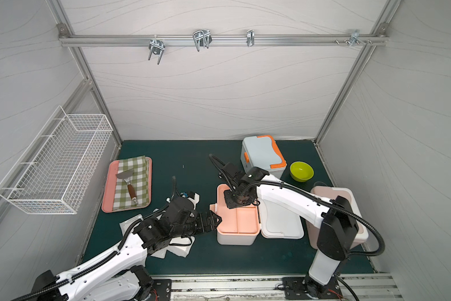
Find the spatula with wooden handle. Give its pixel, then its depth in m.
(129, 173), 1.082 m
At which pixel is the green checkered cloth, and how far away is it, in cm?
(139, 180), 105.0 cm
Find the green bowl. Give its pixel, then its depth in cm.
(300, 171), 108.6 cm
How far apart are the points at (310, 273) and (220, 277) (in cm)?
31.8
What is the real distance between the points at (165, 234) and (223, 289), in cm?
38.9
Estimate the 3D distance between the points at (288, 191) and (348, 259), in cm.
22.1
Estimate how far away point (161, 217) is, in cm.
59.2
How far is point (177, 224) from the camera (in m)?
0.58
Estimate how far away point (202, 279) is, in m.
0.78
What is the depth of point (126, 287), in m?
0.60
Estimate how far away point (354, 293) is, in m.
0.73
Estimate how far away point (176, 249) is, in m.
0.84
